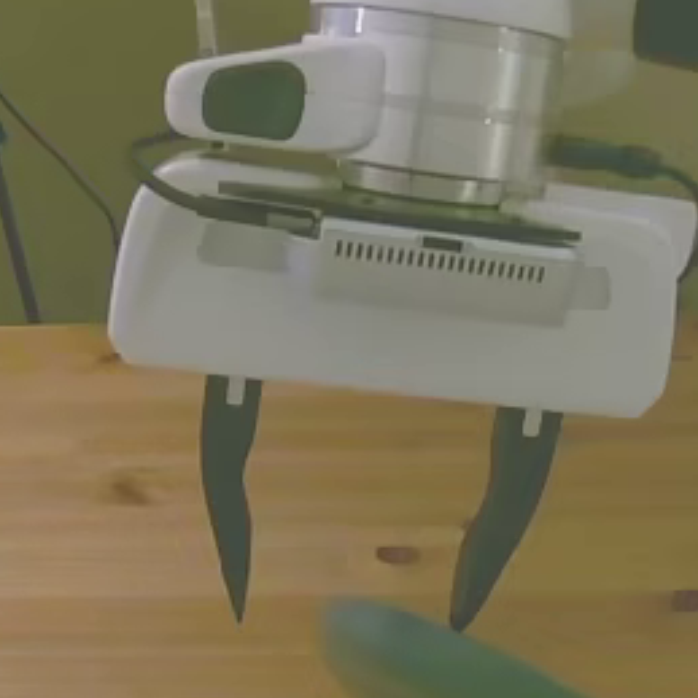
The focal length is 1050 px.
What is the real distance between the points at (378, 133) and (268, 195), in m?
0.045
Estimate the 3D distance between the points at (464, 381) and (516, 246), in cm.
5.0
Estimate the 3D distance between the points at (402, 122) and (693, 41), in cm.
14.4
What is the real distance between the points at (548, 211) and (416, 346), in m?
0.064
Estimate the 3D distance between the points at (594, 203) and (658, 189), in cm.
3.1
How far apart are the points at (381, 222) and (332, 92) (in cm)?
5.0
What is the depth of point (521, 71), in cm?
32.2
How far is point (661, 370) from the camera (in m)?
0.374
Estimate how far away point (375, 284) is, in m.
0.358
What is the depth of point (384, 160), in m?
0.333
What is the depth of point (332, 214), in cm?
35.0
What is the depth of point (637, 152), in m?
0.366
